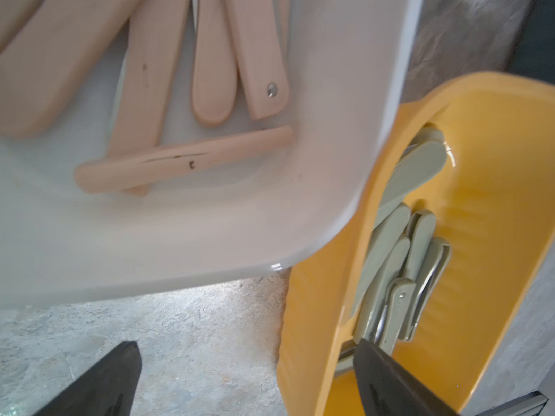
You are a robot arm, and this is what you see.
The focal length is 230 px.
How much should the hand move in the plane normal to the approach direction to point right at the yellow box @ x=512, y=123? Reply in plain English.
In the gripper frame, pointing the fingers straight at the yellow box @ x=512, y=123 calls for a shift of 16.1 centimeters to the right and 7.2 centimeters up.
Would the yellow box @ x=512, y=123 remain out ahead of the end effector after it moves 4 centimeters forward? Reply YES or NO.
YES
